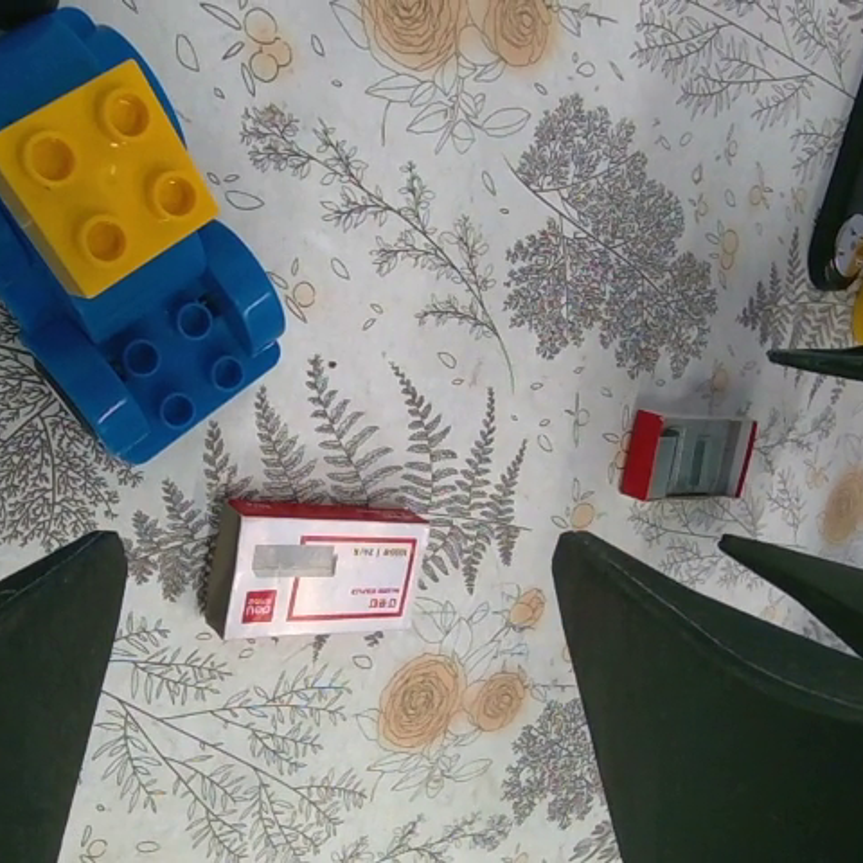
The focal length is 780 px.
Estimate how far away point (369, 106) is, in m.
0.226
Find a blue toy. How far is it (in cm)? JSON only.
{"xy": [151, 349], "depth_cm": 18.7}
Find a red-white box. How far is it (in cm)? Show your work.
Position in the image: (315, 565)
Opposite edges: (313, 633), (320, 505)
Span in pixels = √((320 - 313)² + (633 - 505)²) = 128 px
Real span ≈ 4.0 cm
Depth = focal length · real span / span in pixels = 780 · 4.0 / 128 = 24.4 cm
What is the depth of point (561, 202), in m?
0.272
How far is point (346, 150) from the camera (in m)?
0.226
